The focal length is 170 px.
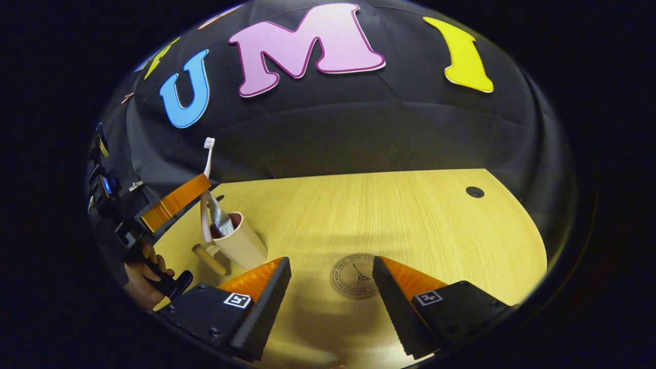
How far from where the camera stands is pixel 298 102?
1.152ft

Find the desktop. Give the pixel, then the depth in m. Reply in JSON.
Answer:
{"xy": [410, 215], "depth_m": 0.303}

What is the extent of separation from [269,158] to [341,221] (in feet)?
1.12

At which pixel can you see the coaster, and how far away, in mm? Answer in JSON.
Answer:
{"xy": [356, 275], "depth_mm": 215}

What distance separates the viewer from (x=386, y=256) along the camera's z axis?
0.767ft

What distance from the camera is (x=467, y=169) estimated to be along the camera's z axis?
0.38 meters

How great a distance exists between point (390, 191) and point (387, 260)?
286 mm

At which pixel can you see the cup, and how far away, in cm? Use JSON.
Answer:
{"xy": [241, 243], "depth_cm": 21.9}

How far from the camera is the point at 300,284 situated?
0.21m

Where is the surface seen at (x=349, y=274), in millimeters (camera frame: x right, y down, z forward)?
(32, 147, 220)

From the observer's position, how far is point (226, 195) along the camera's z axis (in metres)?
0.56

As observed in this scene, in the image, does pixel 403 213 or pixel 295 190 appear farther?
pixel 295 190

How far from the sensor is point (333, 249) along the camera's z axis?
0.886ft

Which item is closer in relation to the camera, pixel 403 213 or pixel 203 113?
pixel 403 213

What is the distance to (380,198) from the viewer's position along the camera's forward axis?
37.7cm

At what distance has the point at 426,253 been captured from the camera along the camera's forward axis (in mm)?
214

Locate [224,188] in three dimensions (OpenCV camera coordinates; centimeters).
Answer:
(-45.3, -0.2, 62.2)

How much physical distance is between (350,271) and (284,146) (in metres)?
0.41

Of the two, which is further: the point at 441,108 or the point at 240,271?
the point at 441,108

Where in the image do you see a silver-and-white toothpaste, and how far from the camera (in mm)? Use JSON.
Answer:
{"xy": [219, 217], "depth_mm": 212}

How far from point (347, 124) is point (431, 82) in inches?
10.16
